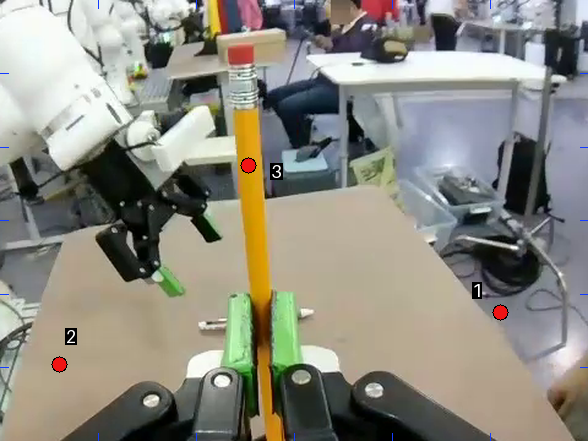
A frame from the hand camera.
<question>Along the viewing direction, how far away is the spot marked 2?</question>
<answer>That's 0.46 m.</answer>
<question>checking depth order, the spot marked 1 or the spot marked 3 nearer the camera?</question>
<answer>The closer one is the spot marked 3.</answer>
